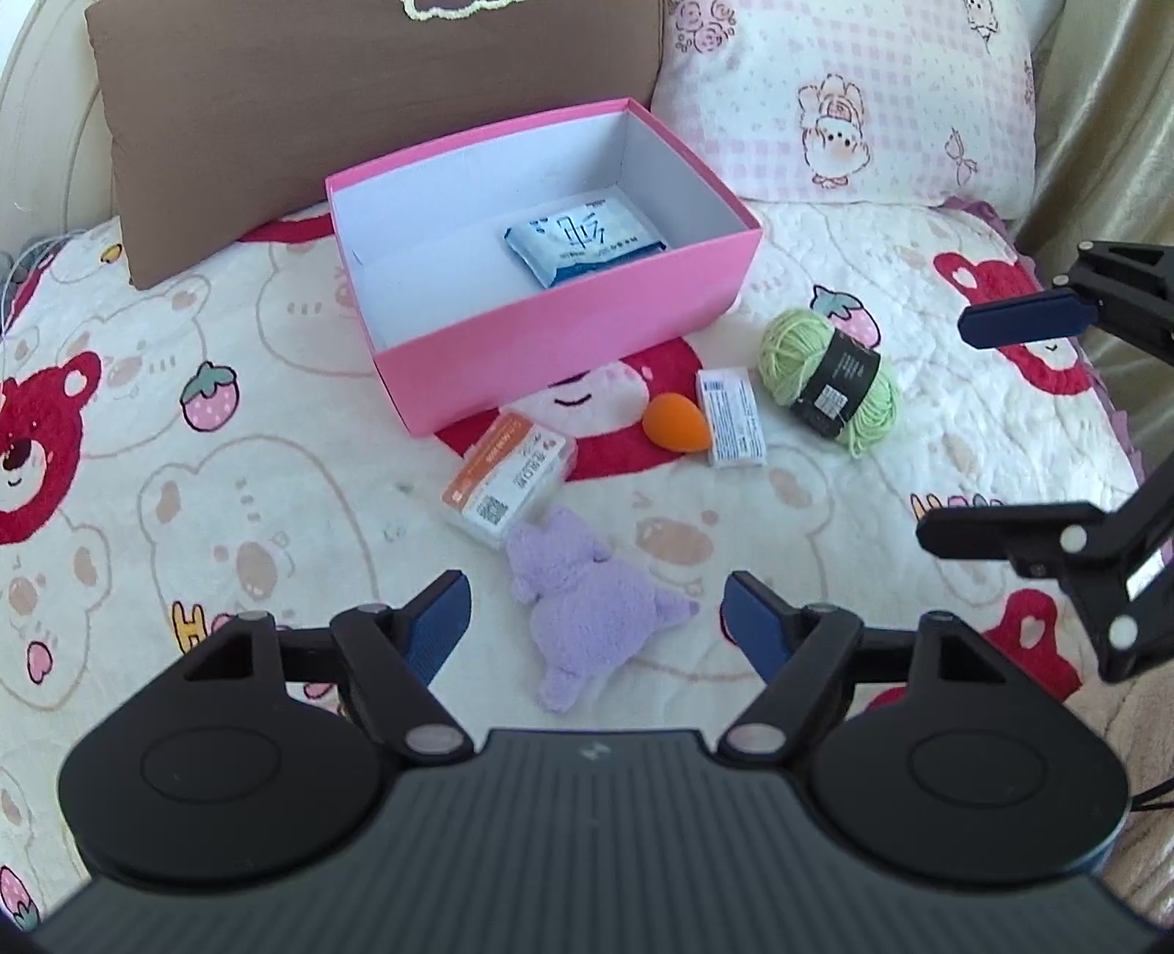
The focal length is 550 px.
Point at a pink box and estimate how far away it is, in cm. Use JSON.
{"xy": [467, 332], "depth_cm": 31.5}
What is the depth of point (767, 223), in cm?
51.6
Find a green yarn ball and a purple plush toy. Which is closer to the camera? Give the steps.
Green yarn ball: pixel (797, 339), depth ≈ 37.4 cm
Purple plush toy: pixel (596, 607), depth ≈ 30.4 cm
Depths: 30.4 < 37.4
Closer to the camera: purple plush toy
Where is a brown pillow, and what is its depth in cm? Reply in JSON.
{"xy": [234, 104], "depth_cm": 36.5}
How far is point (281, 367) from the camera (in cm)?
41.2
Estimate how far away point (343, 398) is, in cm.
40.3
